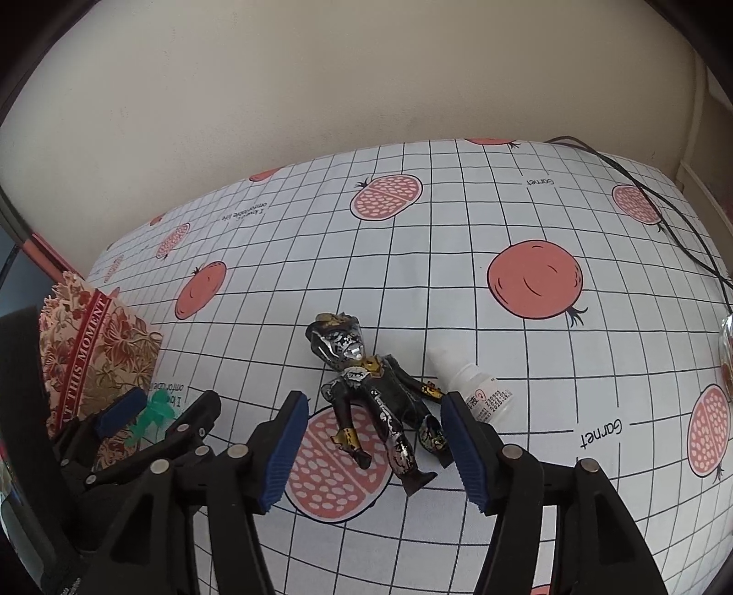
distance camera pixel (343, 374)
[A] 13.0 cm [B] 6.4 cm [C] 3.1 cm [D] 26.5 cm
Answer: A
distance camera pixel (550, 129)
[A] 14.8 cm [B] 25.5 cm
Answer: B
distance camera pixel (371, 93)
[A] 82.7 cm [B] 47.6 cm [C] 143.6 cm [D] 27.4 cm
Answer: D
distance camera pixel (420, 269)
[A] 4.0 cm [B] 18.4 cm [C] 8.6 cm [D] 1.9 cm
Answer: B
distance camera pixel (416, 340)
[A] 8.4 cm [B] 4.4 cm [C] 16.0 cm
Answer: C
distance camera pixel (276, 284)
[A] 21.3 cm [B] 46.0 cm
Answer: A
